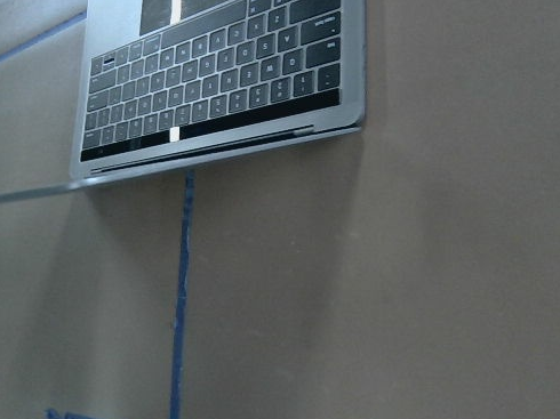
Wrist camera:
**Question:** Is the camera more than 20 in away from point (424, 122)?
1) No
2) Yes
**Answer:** 1

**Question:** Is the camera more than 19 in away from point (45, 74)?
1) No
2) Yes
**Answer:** 2

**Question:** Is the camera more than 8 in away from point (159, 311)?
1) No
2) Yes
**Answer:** 2

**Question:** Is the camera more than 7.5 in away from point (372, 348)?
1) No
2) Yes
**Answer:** 2

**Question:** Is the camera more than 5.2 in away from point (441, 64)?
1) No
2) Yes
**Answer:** 2

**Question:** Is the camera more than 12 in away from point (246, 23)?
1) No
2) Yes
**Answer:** 2

